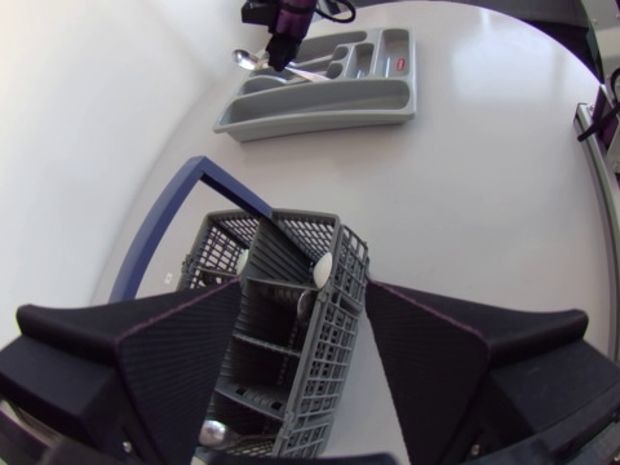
depth of the spot at (345, 240)
a. 411 mm
b. 69 mm
c. 227 mm
d. 125 mm
=> c
What distance is the basket @ (289, 260) from the camera at?
a. 289 mm
b. 192 mm
c. 435 mm
d. 127 mm
=> a
Please determine how far apart the basket @ (289, 260) and the spot at (244, 158) are.
a. 96 mm
b. 290 mm
c. 505 mm
d. 167 mm
=> b
What depth would a depth sensor at the camera report for the spot at (505, 138)?
a. 312 mm
b. 221 mm
=> a
Judging by depth only, is the spot at (517, 154) nearer to the viewer than the spot at (416, 34)?
a. No
b. Yes
=> b
